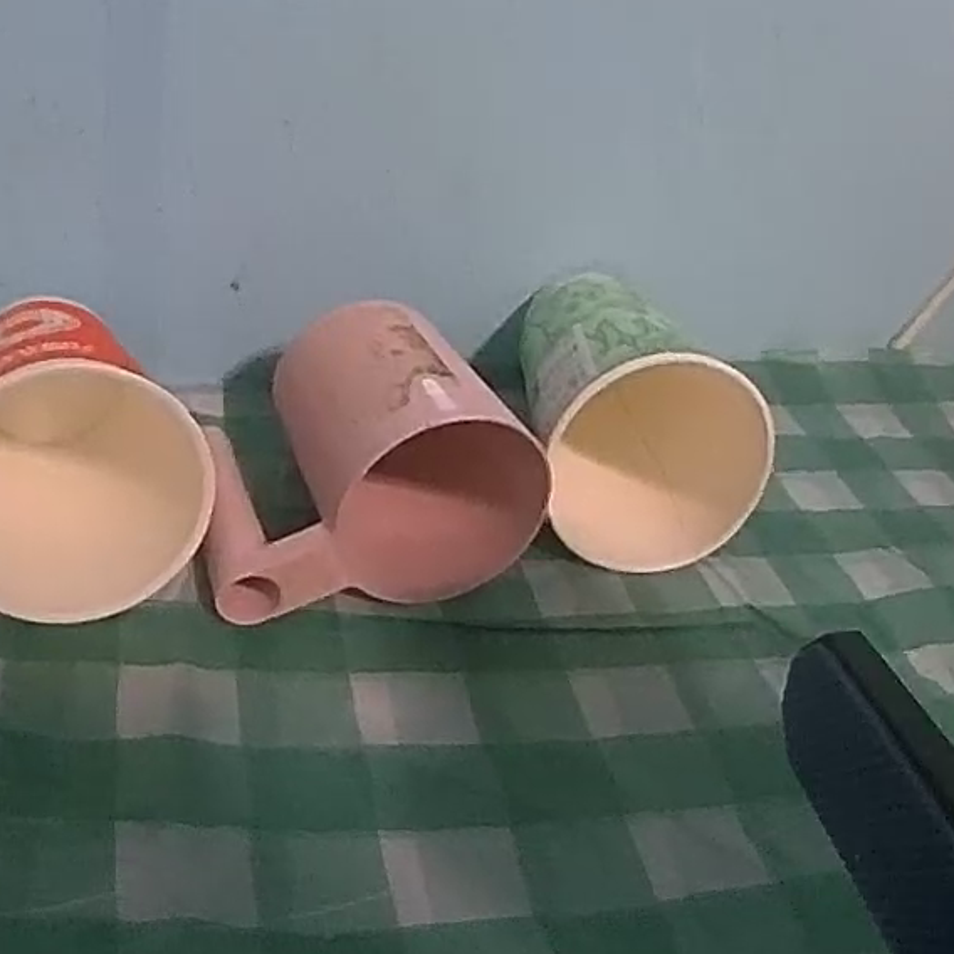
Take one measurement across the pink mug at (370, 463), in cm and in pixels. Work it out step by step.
True span: about 10.6 cm
Edge pixels: (351, 307), (388, 600)
Span in pixels = sqrt((388 - 351)^2 + (600 - 307)^2) = 295 px
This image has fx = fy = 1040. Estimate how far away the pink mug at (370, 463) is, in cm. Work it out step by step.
Distance = focal length * true span / span in pixels = 1040 * 10.6 / 295 = 37.4 cm
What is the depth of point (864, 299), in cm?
52.8
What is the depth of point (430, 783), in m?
0.274
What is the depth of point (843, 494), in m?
0.429
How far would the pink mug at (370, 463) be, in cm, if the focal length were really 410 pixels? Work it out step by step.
Distance = focal length * true span / span in pixels = 410 * 10.6 / 295 = 14.7 cm
